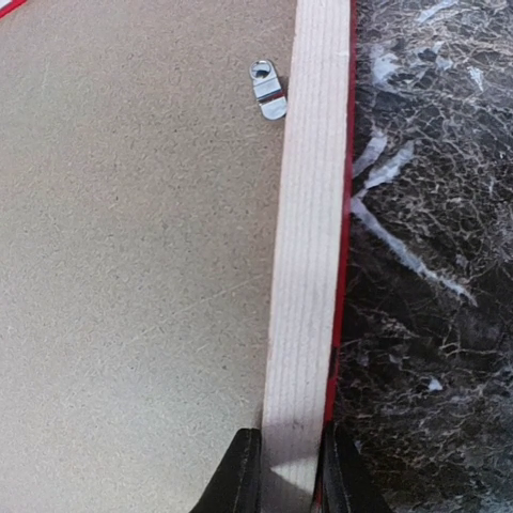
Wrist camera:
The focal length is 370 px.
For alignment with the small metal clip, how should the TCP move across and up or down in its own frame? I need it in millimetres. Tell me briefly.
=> I'd say 6 mm to the left and 87 mm up.
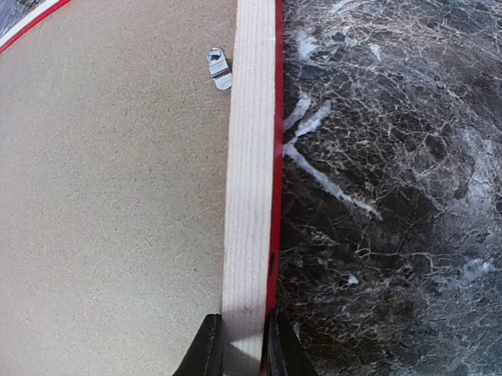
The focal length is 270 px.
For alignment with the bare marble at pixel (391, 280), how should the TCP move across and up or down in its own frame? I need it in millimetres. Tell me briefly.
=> I'd say 57 mm to the right and 17 mm up.
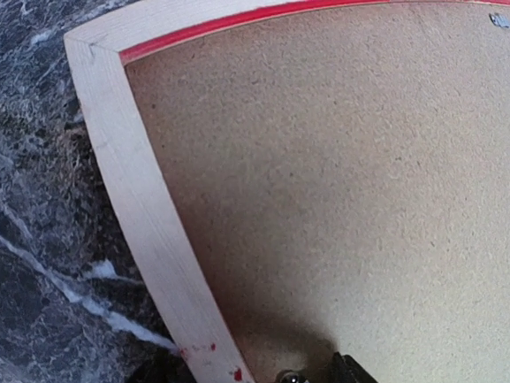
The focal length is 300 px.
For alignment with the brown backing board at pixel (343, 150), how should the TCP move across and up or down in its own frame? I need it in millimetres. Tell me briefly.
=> I'd say 31 mm to the right and 67 mm up.
